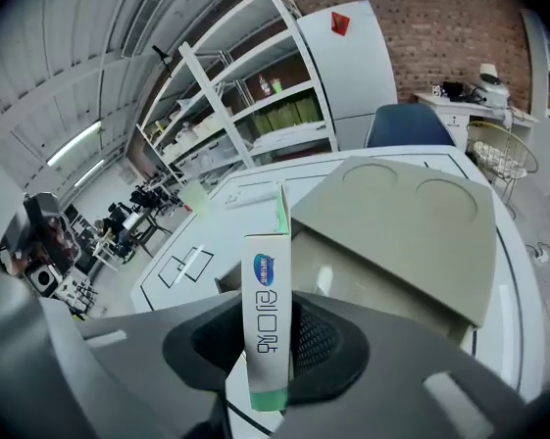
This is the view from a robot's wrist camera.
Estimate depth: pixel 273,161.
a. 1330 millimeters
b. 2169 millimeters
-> b. 2169 millimeters
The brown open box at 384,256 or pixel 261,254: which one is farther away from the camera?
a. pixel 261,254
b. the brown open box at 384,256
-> b. the brown open box at 384,256
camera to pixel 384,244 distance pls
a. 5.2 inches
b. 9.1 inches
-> a. 5.2 inches
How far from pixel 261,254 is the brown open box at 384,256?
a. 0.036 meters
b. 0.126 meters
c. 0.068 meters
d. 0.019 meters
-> b. 0.126 meters
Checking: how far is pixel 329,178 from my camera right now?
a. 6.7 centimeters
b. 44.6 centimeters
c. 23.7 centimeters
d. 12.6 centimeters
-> c. 23.7 centimeters
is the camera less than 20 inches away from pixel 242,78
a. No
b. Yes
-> a. No
